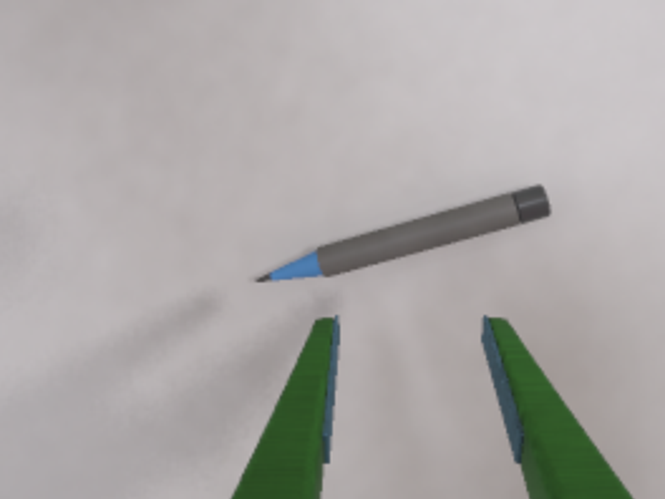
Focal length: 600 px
What is the direct line distance between the marker at (419, 235) and the spot at (144, 94)?
[A] 0.127 meters [B] 0.090 meters [C] 0.180 meters
[A]
Estimate how far from the lens the spot at (265, 268) is.
[A] 0.255 meters [B] 1.106 meters [C] 0.531 meters
[A]
distance from camera to the marker at (419, 235)?
[A] 0.152 meters [B] 0.496 meters [C] 0.226 meters [D] 0.335 meters
[C]
Camera-to-spot at (243, 281) range?
[A] 0.156 meters [B] 0.258 meters
[B]
How far is the spot at (94, 119) from me, looking through this camera?
[A] 0.253 meters [B] 0.170 meters
[A]
Tell me how far into the scene the spot at (661, 396) sits, measured from the camera.
[A] 0.236 meters [B] 0.127 meters
[A]
Please verify whether the lens is less than 0.35 meters from the spot at (144, 94).
[A] Yes [B] No
[A]
Compute the depth of the spot at (570, 265) in camera coordinates.
[A] 0.341 meters [B] 0.230 meters [C] 0.155 meters
[B]
